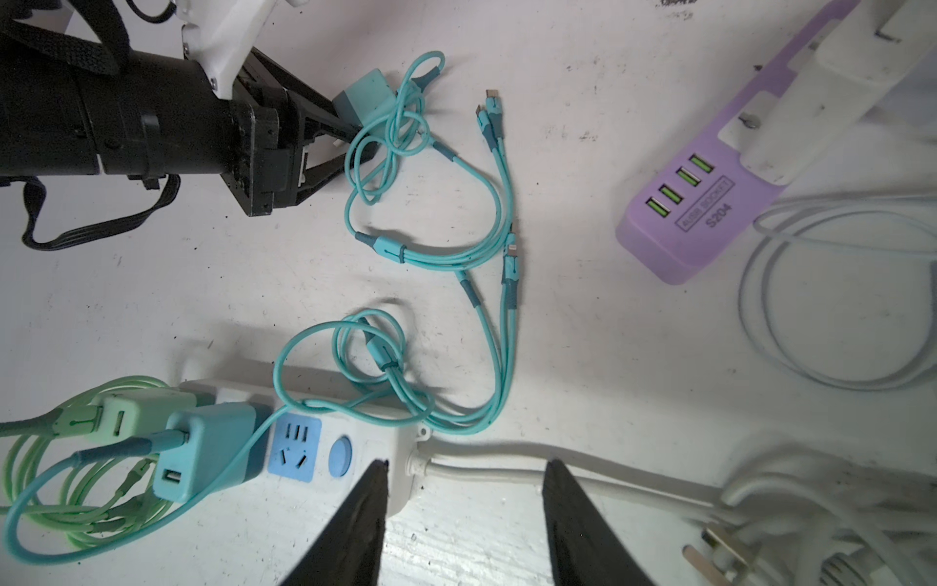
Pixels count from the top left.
1. Horizontally in the image, is the white power strip at pixel (375, 432) on the left or the right of the green charger at pixel (137, 411)?
right
2. For the gripper to avoid the purple USB socket block at pixel (710, 203), is the correct image-space direction down or up?
down
3. Which direction on screen, down or up, brings the white power strip at pixel (375, 432) to the purple USB socket block at pixel (710, 203)?
up
4. is the teal charger at pixel (213, 446) too far away for the fingertips if they can only reach 37 cm?
nope
5. Answer right or left: where is the green charger at pixel (137, 411) relative to the purple USB socket block at pixel (710, 203) in the photo?
left
6. vertically in the picture, does the purple USB socket block at pixel (710, 203) go down or up to reach the green charger at pixel (137, 411)?
down
